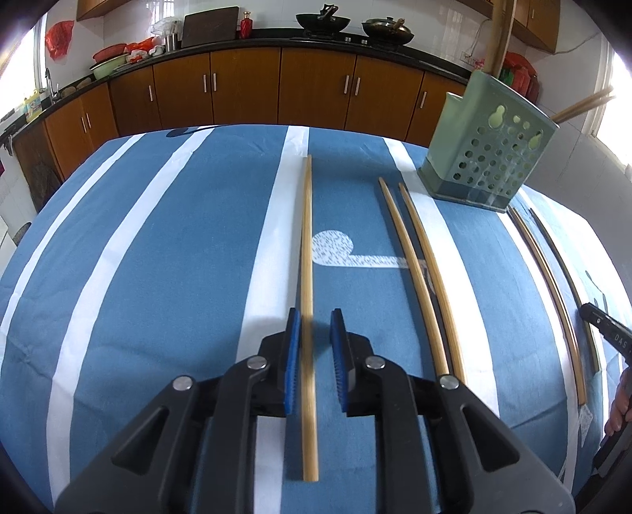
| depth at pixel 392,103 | 1122 mm |
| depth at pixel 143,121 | 1097 mm |
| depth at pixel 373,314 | 143 mm |
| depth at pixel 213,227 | 174 mm |
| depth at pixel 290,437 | 93 mm |
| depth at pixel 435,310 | 148 mm |
